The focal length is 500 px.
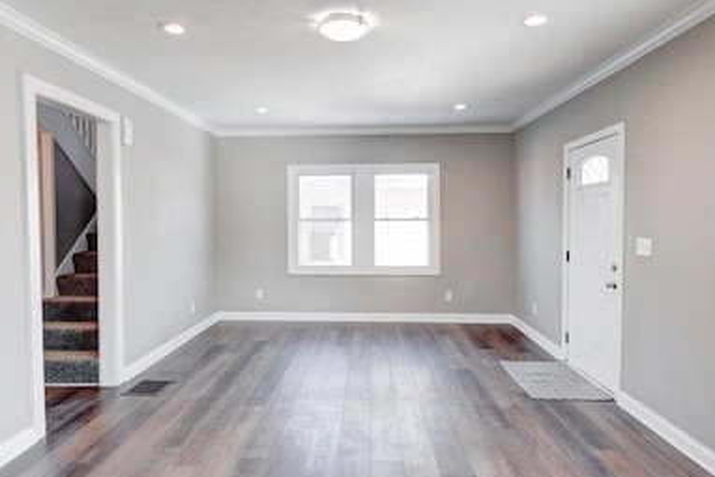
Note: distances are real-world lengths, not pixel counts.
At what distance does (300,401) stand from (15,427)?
5.92ft

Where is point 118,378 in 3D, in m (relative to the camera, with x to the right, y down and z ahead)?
(-1.97, 1.15, 4.13)

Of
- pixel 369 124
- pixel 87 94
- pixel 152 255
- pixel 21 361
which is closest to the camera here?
pixel 21 361

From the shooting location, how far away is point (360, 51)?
3438 mm

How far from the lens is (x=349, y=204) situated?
667cm

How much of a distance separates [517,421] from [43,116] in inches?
201

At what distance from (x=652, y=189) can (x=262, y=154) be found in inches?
183

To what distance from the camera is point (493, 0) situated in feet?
8.71

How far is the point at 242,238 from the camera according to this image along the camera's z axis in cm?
673

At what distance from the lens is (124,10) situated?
8.95 feet

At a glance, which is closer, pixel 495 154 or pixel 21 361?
pixel 21 361

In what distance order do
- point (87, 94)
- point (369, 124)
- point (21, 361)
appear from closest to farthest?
point (21, 361) → point (87, 94) → point (369, 124)

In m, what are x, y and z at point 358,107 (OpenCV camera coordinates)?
(0.00, -1.38, 5.19)

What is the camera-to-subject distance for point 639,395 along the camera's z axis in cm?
359

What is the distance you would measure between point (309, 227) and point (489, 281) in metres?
2.48

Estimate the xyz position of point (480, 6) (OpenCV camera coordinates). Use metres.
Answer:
(0.67, -1.28, 2.72)

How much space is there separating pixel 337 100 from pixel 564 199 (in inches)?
93.9

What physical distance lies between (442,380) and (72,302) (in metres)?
3.42

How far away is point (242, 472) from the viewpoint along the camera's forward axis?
2757 millimetres

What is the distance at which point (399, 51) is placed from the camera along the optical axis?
11.3ft

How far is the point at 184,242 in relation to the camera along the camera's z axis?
220 inches

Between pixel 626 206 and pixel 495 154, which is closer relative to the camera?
pixel 626 206

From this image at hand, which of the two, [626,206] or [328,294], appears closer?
[626,206]
